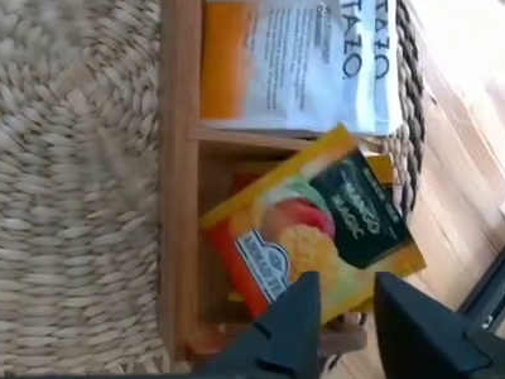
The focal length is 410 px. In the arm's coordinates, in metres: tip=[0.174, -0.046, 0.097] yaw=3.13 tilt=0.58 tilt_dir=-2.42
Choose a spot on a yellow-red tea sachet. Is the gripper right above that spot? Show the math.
Yellow-red tea sachet: at (318, 229)
Going straight down, the gripper lands at: (277, 266)
Offset right in the picture ≈ 0.014 m
Offset up in the picture ≈ 0.014 m
Picture right, in the arm's axes = (cos(yaw), sin(yaw)) = (cos(3.13), sin(3.13)) = (-1.000, 0.012)
Picture up, in the arm's axes = (-sin(yaw), cos(yaw)) = (-0.012, -1.000)
Move = offset right × picture right + offset up × picture up = 0.014 × (-1.000, 0.012) + 0.014 × (-0.012, -1.000) = (-0.014, -0.014) m
Target = tip + move = (0.174, -0.046) + (-0.014, -0.014) = (0.160, -0.060) m
Length of the move = √((-0.014)² + (-0.014)²) = 0.01980 m
Lined up (within 0.02 m)? 0.01980 < 0.02, so yes
